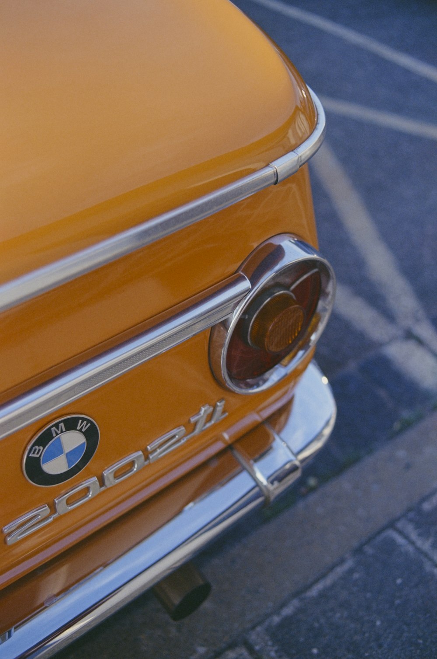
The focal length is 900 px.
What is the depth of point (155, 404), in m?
0.741
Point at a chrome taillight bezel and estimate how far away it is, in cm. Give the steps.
Location: (261, 279)
Opposite edges: (233, 390), (303, 241)
Apparent size = √((303 - 233)² + (390 - 241)²) = 165 px
Physical size ≈ 13.8 cm
Depth = focal length × physical size / apparent size = 900 × 13.8 / 165 = 75.3 cm
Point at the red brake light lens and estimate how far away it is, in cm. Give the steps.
Location: (273, 316)
Opposite edges: (233, 390), (310, 246)
Apparent size = √((310 - 233)² + (390 - 246)²) = 163 px
Physical size ≈ 14.1 cm
Depth = focal length × physical size / apparent size = 900 × 14.1 / 163 = 77.9 cm
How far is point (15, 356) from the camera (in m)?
0.633
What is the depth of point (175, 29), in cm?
74.3
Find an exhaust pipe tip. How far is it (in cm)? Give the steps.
Location: (182, 591)
Opposite edges: (164, 608), (202, 574)
Apparent size = √((202 - 164)² + (608 - 574)²) = 51 px
Physical size ≈ 5.2 cm
Depth = focal length × physical size / apparent size = 900 × 5.2 / 51 = 91.8 cm
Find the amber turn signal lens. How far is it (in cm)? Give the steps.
Location: (277, 324)
Opposite edges: (260, 348), (294, 298)
Apparent size = √((294 - 260)² + (348 - 298)²) = 60 px
Physical size ≈ 5.1 cm
Depth = focal length × physical size / apparent size = 900 × 5.1 / 60 = 76.5 cm
